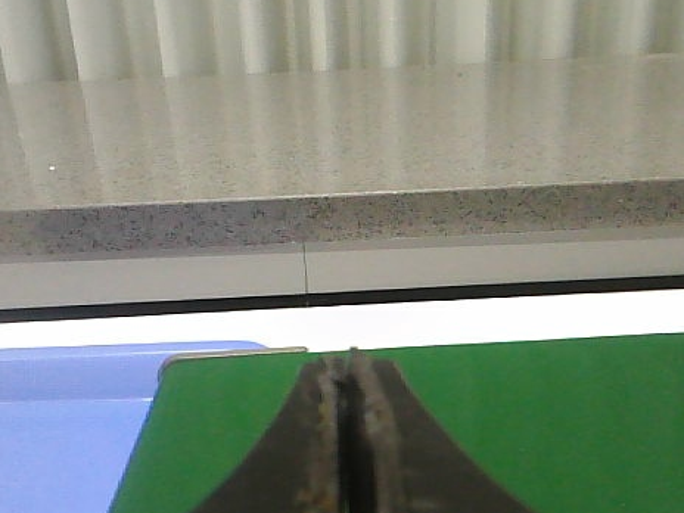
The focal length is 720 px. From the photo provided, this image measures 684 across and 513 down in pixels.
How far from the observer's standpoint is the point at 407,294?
59.1cm

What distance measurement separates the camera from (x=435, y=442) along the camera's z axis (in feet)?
0.296

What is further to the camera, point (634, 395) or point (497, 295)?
point (497, 295)

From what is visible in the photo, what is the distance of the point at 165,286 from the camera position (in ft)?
1.914

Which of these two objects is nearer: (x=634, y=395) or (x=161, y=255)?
(x=634, y=395)

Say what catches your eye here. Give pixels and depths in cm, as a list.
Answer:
- pale blue tray [3, 469]: 41.1 cm

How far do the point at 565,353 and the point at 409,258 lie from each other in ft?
0.712

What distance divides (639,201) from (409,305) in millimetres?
194

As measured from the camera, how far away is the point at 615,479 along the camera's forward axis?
28.9 cm

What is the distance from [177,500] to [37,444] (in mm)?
179

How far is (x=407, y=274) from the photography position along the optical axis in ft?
1.919

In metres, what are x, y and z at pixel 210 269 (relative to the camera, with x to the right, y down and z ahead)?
(-0.106, 0.010, 0.578)

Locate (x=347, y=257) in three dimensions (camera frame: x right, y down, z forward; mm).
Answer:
(4, 1, 575)

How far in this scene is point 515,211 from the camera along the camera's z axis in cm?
56.0

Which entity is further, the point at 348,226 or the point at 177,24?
the point at 177,24

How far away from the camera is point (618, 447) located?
307mm

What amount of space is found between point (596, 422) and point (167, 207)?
0.351 m

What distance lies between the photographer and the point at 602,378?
1.157ft
